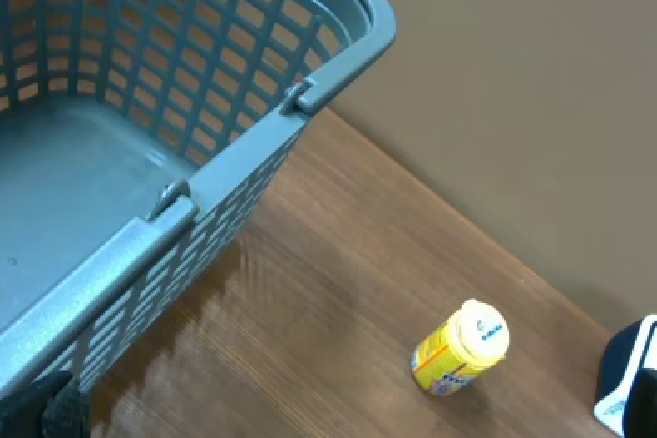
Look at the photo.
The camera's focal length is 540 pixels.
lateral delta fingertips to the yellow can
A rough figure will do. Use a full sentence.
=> The lateral shift required before the jaws line up with the yellow can is 9 centimetres to the right.
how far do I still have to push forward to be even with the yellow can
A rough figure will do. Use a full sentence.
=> The gripper's remaining advance to be level with the yellow can is 30 centimetres.
